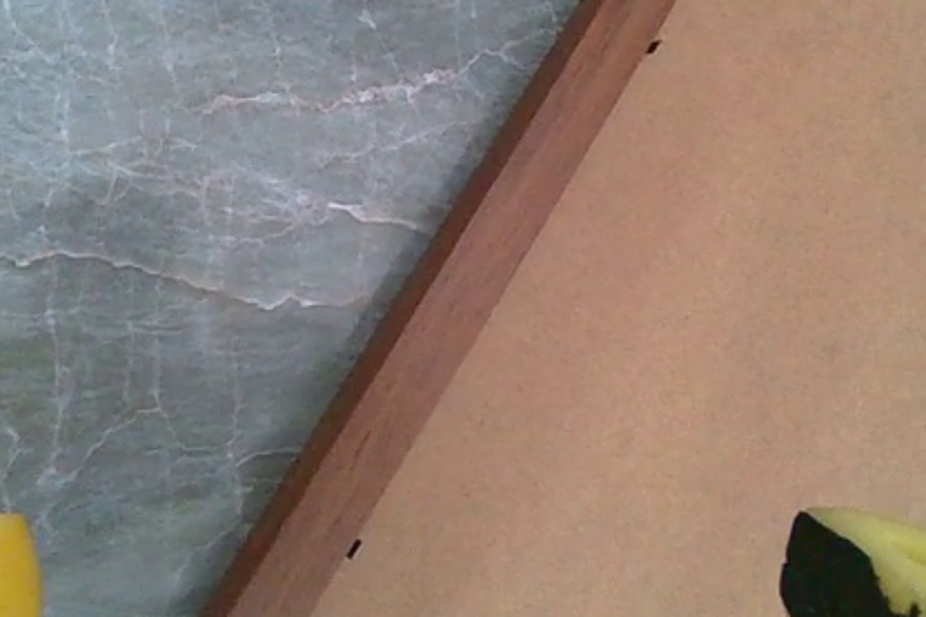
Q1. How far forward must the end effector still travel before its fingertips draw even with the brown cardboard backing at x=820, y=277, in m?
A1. Approx. 0.136 m.

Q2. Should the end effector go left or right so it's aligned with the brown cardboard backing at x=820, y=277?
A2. Right.

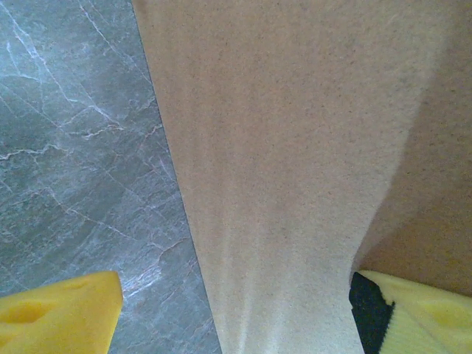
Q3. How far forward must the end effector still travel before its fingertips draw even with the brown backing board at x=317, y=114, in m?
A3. Approx. 0.009 m.

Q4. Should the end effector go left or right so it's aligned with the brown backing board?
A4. Right.

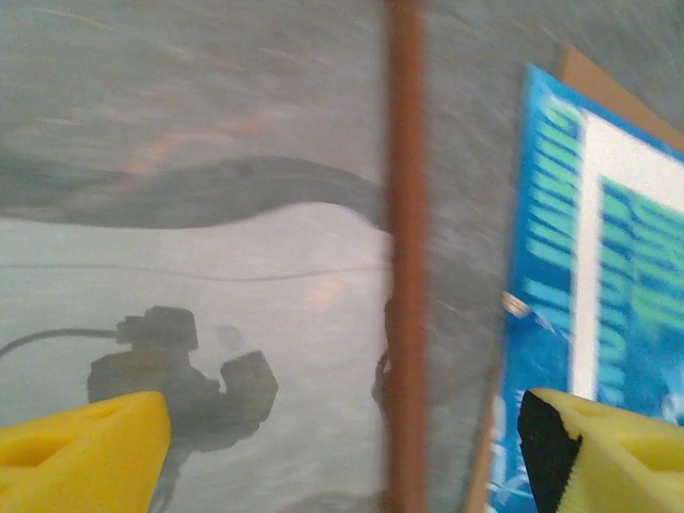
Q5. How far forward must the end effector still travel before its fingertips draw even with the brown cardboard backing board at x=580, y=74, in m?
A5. Approx. 0.319 m.

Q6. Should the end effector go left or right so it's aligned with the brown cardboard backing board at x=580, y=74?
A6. Right.

